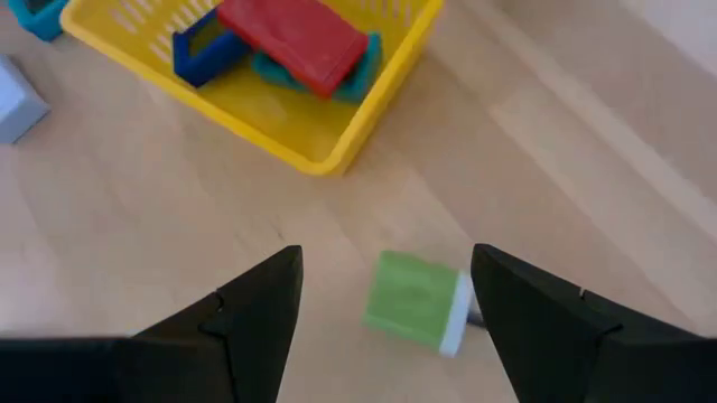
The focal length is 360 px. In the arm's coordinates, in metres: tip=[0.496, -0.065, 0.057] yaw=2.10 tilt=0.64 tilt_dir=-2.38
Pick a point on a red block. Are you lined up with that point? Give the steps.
Red block: pixel (294, 41)
Where the gripper would land if it went straight down: (399, 270)
Error right in the picture ≈ -0.046 m
Error up in the picture ≈ 0.103 m
Picture right, in the arm's axes = (cos(yaw), sin(yaw)) = (cos(2.10), sin(2.10)) = (-0.505, 0.863)
Picture up, in the arm's axes = (-sin(yaw), cos(yaw)) = (-0.863, -0.505)
Move = error right × picture right + error up × picture up = -0.046 × (-0.505, 0.863) + 0.103 × (-0.863, -0.505) = (-0.066, -0.092) m
New position = tip + move = (0.496, -0.065) + (-0.066, -0.092) = (0.430, -0.157) m
Distance to move = √((-0.066)² + (-0.092)²) = 0.113 m
Lined up (within 0.02 m)? 0.113 ≥ 0.02, so no
